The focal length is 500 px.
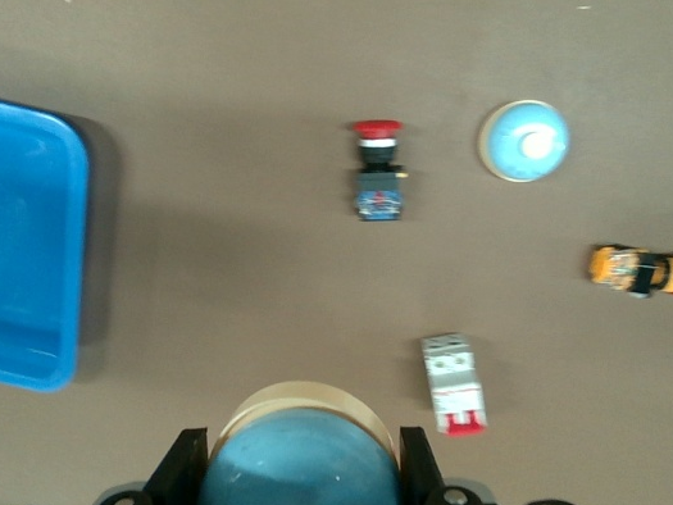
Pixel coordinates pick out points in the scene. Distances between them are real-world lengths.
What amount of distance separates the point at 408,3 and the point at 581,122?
167 millimetres

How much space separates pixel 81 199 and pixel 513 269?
375mm

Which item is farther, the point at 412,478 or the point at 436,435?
the point at 436,435

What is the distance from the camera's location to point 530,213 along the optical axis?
1.384 feet

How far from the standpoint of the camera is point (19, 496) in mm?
554

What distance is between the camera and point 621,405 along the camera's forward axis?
0.465 metres

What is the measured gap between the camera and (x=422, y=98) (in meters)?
0.403

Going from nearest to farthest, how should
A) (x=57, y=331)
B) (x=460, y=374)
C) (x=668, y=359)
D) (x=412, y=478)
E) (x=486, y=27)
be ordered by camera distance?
(x=412, y=478), (x=486, y=27), (x=460, y=374), (x=668, y=359), (x=57, y=331)

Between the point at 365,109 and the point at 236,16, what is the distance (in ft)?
0.413

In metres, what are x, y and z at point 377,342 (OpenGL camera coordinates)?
(0.039, -0.085, -0.465)

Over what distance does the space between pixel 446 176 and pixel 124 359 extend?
0.357m

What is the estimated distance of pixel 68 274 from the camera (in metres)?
0.435

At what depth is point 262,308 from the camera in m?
0.465

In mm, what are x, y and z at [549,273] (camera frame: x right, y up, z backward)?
(187, -19, -435)

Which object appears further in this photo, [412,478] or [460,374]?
[460,374]

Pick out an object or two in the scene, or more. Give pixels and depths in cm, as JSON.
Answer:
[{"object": "light blue bell", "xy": [301, 503], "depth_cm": 12.1}, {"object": "small white breaker", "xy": [453, 383], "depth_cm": 40.8}, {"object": "tray", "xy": [69, 214], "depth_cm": 42.0}]

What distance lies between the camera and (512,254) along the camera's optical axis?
0.433 metres

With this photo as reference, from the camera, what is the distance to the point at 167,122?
0.423 metres
